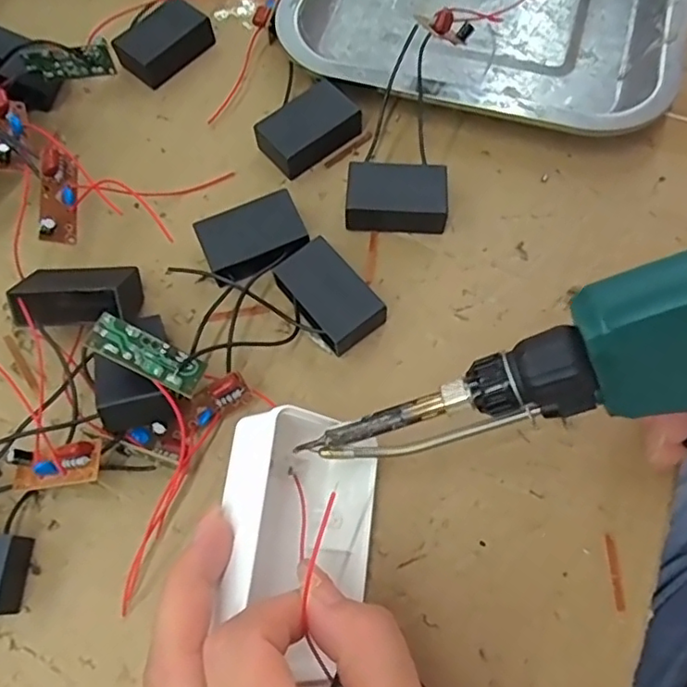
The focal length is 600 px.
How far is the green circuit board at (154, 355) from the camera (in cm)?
23.1
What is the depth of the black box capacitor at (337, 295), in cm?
27.1
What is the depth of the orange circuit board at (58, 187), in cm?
27.2
